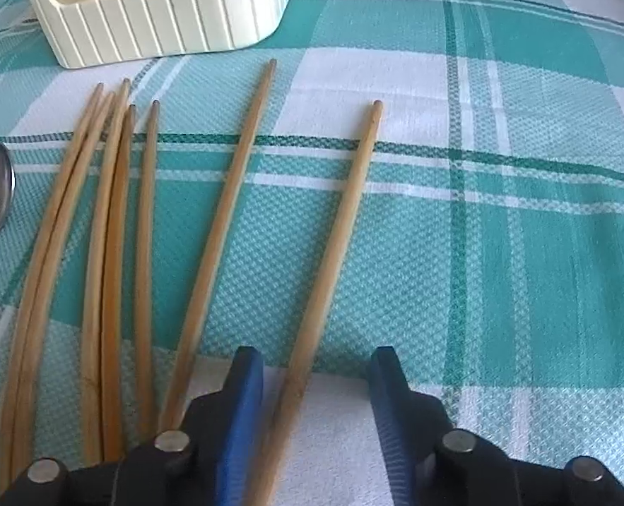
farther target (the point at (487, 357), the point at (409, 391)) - The point at (487, 357)
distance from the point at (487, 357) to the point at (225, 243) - 9.6 cm
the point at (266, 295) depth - 14.1 cm
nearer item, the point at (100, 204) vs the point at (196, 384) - The point at (196, 384)
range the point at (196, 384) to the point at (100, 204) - 8.6 cm
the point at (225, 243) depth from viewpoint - 15.3 cm
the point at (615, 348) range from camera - 11.7 cm
